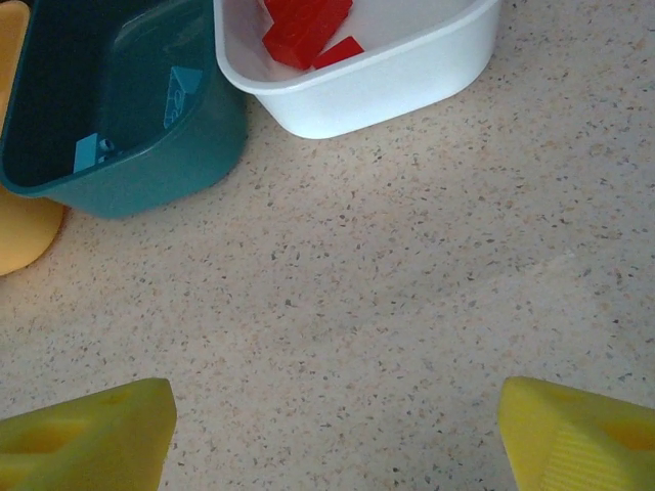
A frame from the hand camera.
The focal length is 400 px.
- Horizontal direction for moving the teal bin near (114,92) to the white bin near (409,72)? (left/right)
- right
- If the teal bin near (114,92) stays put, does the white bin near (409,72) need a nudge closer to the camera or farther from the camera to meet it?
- farther
